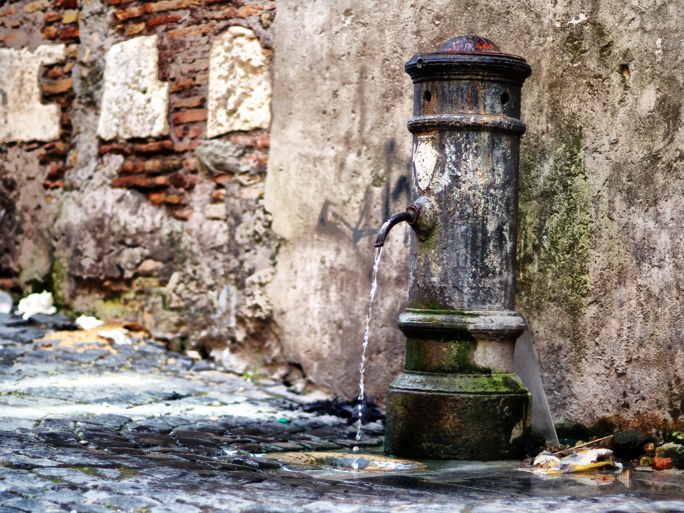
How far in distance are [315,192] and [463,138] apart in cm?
238

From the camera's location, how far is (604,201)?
6346 mm

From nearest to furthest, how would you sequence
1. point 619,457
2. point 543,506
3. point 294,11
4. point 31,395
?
1. point 543,506
2. point 619,457
3. point 31,395
4. point 294,11

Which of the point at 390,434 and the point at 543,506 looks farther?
the point at 390,434

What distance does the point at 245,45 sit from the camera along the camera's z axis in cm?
890

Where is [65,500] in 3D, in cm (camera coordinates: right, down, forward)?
(-71, 63, 395)

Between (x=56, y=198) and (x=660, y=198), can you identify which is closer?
(x=660, y=198)

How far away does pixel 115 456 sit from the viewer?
16.8ft

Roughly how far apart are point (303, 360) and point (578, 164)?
242 cm

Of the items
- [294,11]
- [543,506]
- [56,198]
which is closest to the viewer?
[543,506]

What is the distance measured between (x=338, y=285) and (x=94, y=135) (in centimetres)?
296

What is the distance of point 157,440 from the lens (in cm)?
598

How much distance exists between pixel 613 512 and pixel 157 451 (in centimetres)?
204

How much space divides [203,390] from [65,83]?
3359 millimetres

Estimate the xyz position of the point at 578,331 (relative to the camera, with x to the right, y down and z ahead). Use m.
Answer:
(0.99, 0.31, 6.42)

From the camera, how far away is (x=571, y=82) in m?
6.55

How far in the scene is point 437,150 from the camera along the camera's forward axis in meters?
6.06

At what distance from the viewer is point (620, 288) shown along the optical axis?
6.22m

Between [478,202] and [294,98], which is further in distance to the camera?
[294,98]

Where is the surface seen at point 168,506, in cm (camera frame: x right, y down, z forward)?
(-44, 63, 389)

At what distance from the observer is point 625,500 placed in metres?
4.34

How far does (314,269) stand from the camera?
8275 mm

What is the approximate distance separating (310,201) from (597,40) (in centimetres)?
233
